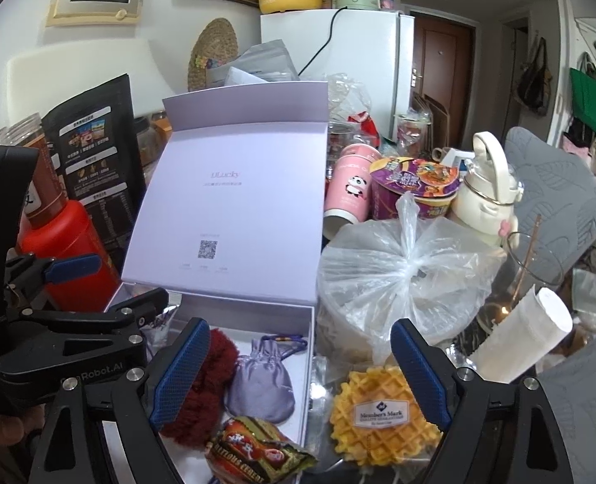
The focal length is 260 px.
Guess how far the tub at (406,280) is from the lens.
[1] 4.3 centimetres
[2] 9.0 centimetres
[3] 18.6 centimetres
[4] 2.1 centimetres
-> [3]
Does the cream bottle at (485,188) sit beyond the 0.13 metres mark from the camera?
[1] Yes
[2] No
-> [1]
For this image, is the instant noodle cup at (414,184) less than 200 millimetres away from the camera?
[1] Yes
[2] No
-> [2]
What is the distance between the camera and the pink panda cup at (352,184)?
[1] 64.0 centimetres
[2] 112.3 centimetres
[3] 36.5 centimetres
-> [3]
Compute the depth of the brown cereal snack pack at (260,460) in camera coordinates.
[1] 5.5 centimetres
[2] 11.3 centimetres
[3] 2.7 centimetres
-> [2]
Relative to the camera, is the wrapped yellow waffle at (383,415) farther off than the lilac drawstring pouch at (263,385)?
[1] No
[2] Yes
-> [1]
